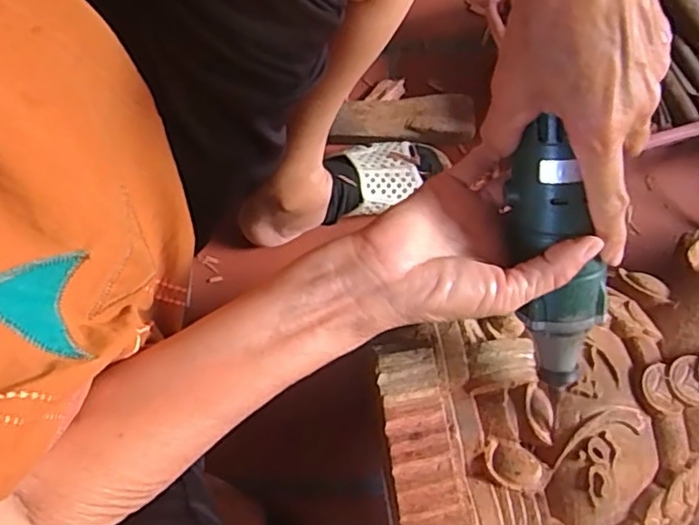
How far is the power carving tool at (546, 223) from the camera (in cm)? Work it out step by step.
Edges: (539, 116), (573, 383)
Real size across the line of sight ≈ 15.7 cm
Size in the image = √((573 - 539)² + (383 - 116)²) = 269 px
Focal length ≈ 600 px
Depth = focal length × real size / size in the image = 600 × 15.7 / 269 = 35.0 cm
